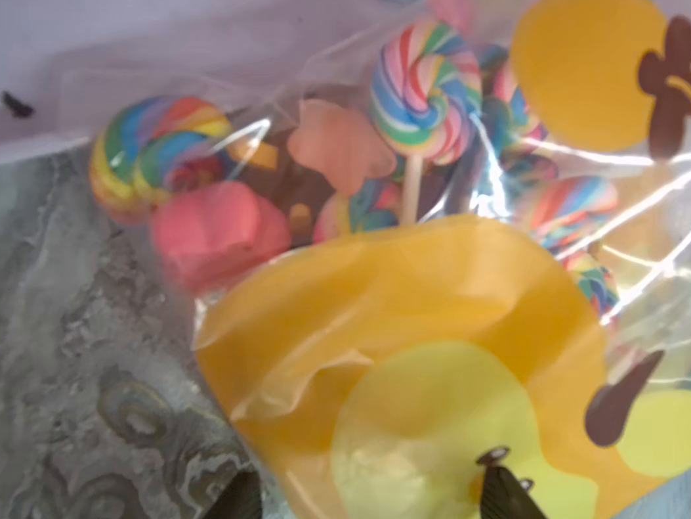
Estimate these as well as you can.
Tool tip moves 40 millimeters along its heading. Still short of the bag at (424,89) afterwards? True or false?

false

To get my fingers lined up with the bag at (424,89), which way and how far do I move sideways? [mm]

right: 9 millimeters

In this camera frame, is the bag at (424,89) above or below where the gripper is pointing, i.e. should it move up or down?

up

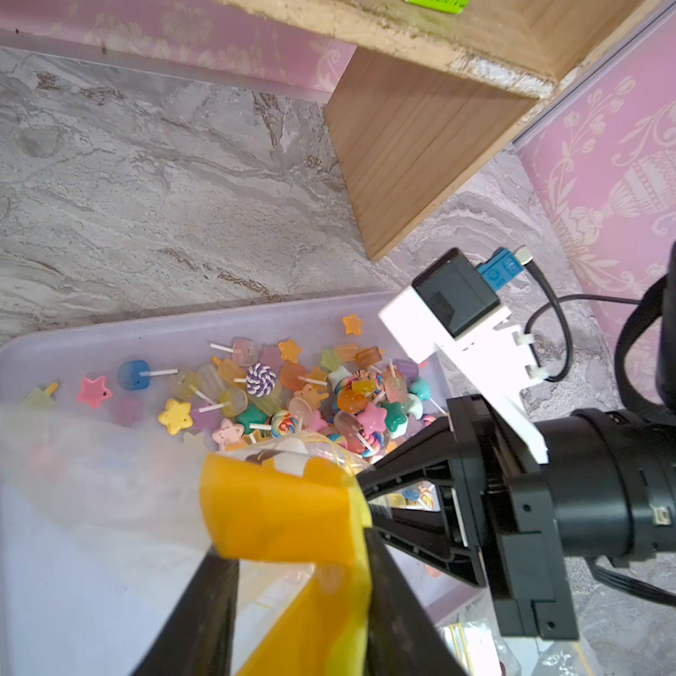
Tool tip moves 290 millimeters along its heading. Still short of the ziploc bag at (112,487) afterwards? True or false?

false

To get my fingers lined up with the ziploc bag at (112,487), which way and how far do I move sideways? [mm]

left: 122 millimeters

